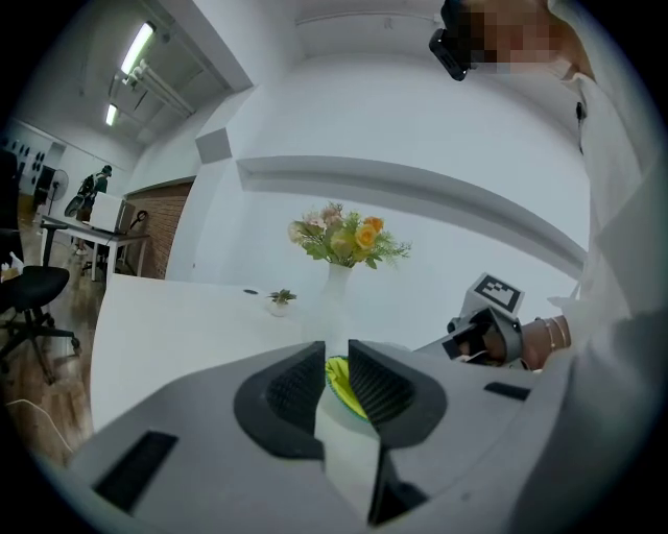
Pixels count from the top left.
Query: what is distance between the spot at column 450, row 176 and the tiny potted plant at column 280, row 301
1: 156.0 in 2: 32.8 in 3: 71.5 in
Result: 2
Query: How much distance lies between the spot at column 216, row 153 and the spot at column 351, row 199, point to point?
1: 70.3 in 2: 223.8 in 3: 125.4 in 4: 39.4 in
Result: 4
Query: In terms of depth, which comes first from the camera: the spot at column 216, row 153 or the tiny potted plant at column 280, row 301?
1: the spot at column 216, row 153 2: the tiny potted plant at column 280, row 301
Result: 2
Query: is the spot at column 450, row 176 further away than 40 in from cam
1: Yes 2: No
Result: 2
